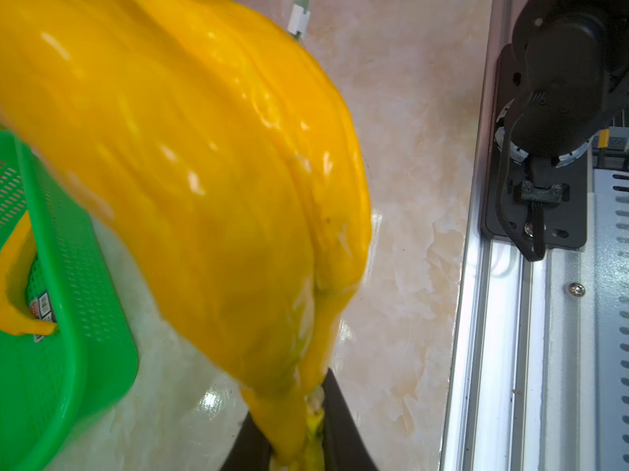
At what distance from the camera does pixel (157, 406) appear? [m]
I'd say 0.258m.

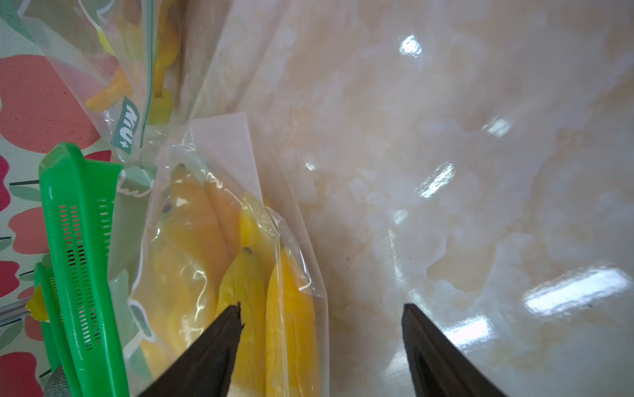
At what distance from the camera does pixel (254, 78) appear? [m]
I'd say 0.211m.

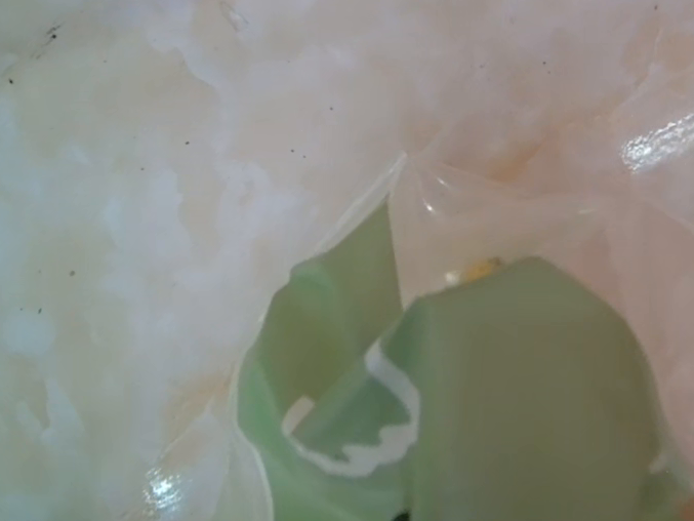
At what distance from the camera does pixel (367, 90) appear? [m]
I'd say 0.193m.

